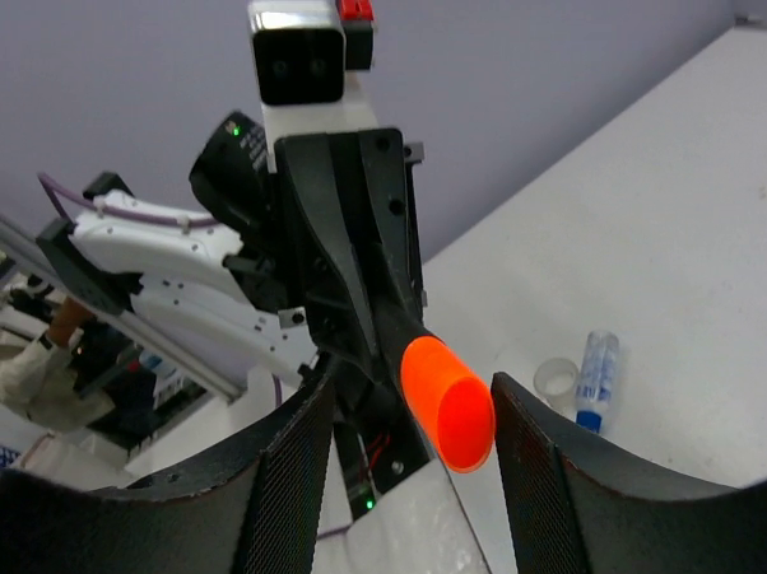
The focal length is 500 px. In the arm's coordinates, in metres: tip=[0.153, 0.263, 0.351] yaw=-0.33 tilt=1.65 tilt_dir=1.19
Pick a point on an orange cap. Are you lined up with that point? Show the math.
Orange cap: at (449, 400)
Going straight down, the gripper lands at: (413, 373)
Gap right in the picture: about 0.018 m
Gap up in the picture: about -0.025 m
Picture right, in the arm's axes = (cos(yaw), sin(yaw)) = (cos(-0.33), sin(-0.33)) = (0.946, -0.324)
Picture up, in the arm's axes = (-sin(yaw), cos(yaw)) = (0.324, 0.946)
Move = gap right * picture right + gap up * picture up = 0.018 * (0.946, -0.324) + (-0.025) * (0.324, 0.946) = (0.009, -0.029) m
New position = tip + move = (0.153, 0.263) + (0.009, -0.029) = (0.162, 0.234) m
Distance to move = sqrt(0.009^2 + (-0.029)^2) = 0.030 m
Lined up (within 0.02 m)? 0.030 >= 0.02, so no
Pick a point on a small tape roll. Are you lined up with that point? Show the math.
Small tape roll: at (556, 376)
Going straight down, the gripper lands at: (413, 373)
Gap right in the picture: about -0.043 m (measured in the arm's xy plane; from this camera angle, the point appears right of the landing spot)
Gap up in the picture: about 0.246 m
Picture right, in the arm's axes = (cos(yaw), sin(yaw)) = (cos(-0.33), sin(-0.33)) = (0.946, -0.324)
Picture up, in the arm's axes = (-sin(yaw), cos(yaw)) = (0.324, 0.946)
Move = gap right * picture right + gap up * picture up = -0.043 * (0.946, -0.324) + 0.246 * (0.324, 0.946) = (0.039, 0.247) m
New position = tip + move = (0.153, 0.263) + (0.039, 0.247) = (0.192, 0.510) m
Distance to move = sqrt(0.039^2 + 0.247^2) = 0.250 m
Lined up (within 0.02 m)? 0.250 >= 0.02, so no
